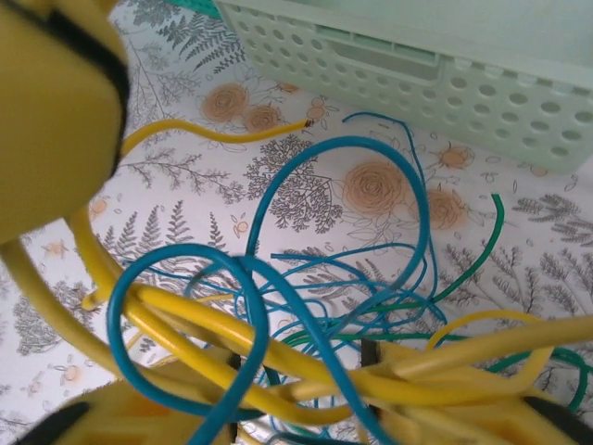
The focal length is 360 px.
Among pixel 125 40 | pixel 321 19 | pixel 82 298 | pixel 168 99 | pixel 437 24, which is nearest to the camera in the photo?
pixel 321 19

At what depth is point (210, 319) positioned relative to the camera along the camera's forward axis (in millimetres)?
71

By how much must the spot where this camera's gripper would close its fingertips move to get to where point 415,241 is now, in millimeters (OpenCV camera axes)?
(68, -24, 121)

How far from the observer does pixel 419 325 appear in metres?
0.195

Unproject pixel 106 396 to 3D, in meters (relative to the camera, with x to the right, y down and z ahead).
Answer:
(-0.036, 0.032, 0.066)

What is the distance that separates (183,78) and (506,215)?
28.0 cm

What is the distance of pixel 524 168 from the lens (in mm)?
218

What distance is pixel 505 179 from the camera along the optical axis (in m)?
0.217

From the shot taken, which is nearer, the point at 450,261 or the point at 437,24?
the point at 450,261

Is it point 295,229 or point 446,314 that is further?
point 295,229

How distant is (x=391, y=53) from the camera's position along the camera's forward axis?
0.183 metres

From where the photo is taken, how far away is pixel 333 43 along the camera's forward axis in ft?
0.690

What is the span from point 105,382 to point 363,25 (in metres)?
0.254

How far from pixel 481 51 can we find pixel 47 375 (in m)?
0.311

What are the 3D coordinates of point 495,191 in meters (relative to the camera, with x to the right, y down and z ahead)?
(0.118, -0.018, 0.216)

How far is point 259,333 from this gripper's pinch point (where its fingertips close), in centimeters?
3.0

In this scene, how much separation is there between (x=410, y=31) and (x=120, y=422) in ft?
0.615

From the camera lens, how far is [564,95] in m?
0.158

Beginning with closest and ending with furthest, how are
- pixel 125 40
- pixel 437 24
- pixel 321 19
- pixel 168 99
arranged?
pixel 321 19 < pixel 437 24 < pixel 168 99 < pixel 125 40

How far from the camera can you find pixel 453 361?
2.78 inches

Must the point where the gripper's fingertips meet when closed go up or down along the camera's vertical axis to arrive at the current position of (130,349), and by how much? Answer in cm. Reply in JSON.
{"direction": "down", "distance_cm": 4.5}

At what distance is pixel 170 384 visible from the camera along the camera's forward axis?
0.233 feet

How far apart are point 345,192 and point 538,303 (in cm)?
12.5

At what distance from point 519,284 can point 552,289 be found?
0.62 inches

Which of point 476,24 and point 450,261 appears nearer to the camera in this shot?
point 450,261

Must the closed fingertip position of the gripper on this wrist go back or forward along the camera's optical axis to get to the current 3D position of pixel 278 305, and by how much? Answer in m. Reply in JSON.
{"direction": "forward", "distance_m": 0.123}

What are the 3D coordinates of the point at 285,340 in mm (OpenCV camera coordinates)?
(-8, 67, 205)
